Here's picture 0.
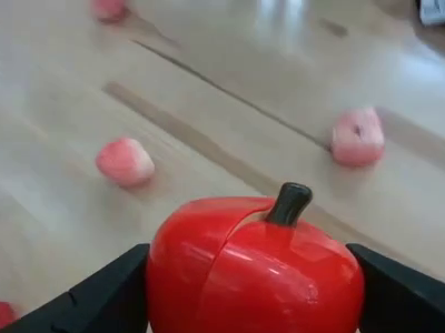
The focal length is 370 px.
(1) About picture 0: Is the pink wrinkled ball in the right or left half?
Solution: right
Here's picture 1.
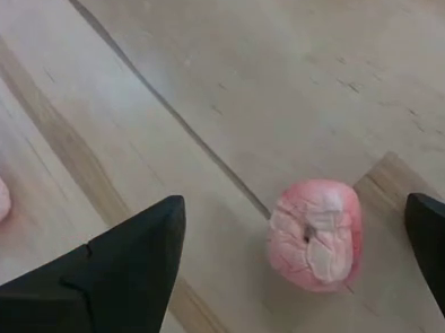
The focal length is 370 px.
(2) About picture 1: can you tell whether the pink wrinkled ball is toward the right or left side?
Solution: right
